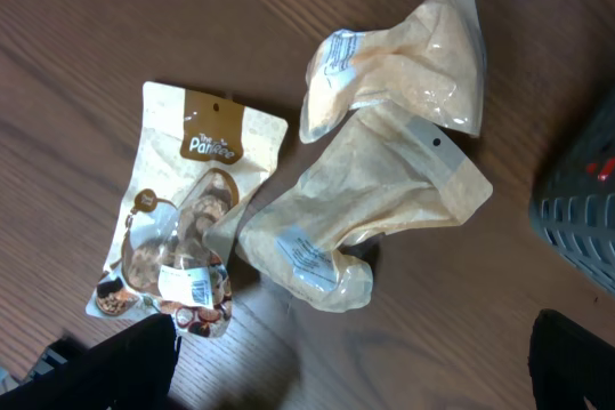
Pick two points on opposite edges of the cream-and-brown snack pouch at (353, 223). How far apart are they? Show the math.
True span ≈ 20.3 cm
Edge pixels: (289, 289), (443, 133)
Span in the image = √((443 - 289)² + (289 - 133)²) = 219 px
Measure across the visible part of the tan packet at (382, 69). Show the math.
True span ≈ 16.2 cm
Edge pixels: (307, 73), (484, 65)
Span in the image = √((484 - 307)² + (73 - 65)²) = 177 px
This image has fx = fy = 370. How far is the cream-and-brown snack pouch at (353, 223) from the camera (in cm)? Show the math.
Distance = focal length · true span / span in the image = 370 · 20.3 / 219 = 34.3 cm
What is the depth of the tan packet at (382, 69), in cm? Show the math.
Distance = focal length · true span / span in the image = 370 · 16.2 / 177 = 33.9 cm
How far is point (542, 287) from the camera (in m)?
0.382
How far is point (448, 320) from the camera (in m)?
0.379
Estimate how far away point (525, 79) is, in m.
0.378
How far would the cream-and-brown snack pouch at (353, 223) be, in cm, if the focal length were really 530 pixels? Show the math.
Distance = focal length · true span / span in the image = 530 · 20.3 / 219 = 49.1 cm
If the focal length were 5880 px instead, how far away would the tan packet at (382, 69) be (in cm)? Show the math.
Distance = focal length · true span / span in the image = 5880 · 16.2 / 177 = 538.2 cm
